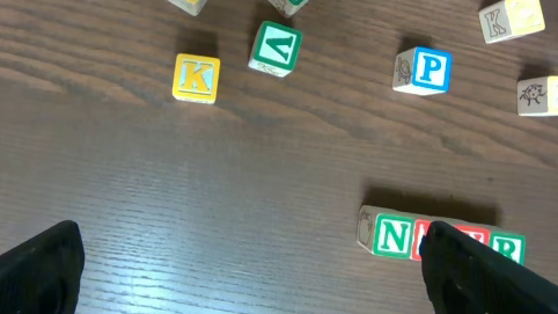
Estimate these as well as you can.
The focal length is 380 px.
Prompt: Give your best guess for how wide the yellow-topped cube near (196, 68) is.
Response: 0.031 m

